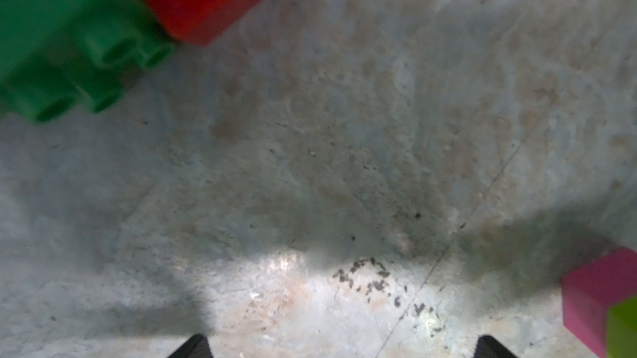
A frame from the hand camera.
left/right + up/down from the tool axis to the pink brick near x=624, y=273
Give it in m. Right: 0.114 meters, then up: 0.008 meters
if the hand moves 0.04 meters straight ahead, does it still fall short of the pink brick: Nope
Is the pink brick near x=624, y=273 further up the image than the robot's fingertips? Yep
